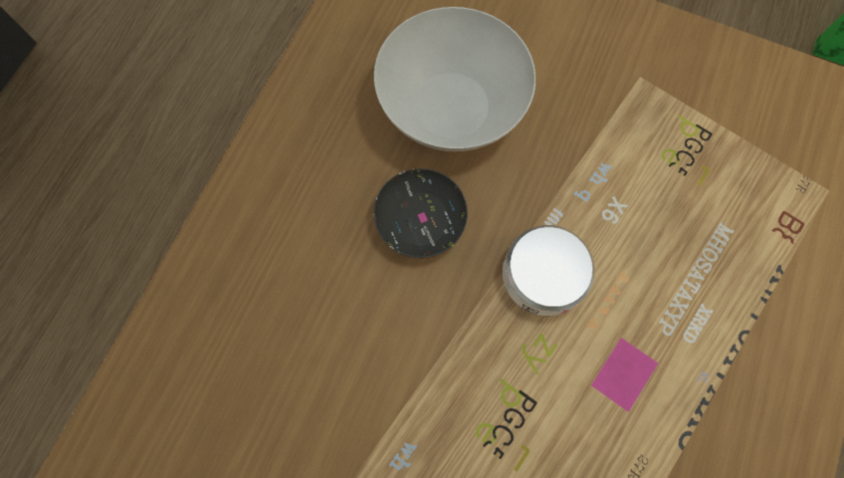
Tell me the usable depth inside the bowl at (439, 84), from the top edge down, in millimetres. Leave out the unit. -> 59
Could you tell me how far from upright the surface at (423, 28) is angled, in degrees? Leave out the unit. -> 25
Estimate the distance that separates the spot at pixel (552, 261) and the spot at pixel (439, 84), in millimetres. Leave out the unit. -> 238
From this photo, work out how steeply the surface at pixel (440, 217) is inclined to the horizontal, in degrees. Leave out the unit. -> 0
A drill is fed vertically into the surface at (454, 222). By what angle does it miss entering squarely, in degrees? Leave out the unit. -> 35
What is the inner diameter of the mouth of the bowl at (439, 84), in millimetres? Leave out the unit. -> 159
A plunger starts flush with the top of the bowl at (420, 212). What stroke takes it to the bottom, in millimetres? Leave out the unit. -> 21
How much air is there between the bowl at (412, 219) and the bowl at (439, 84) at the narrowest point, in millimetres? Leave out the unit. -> 22
